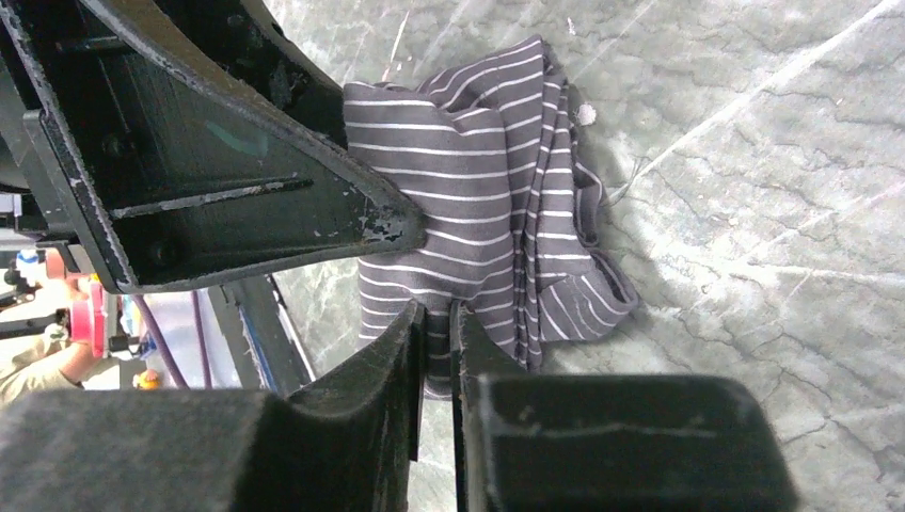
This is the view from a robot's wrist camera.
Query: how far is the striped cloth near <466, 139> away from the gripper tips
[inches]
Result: 2.2
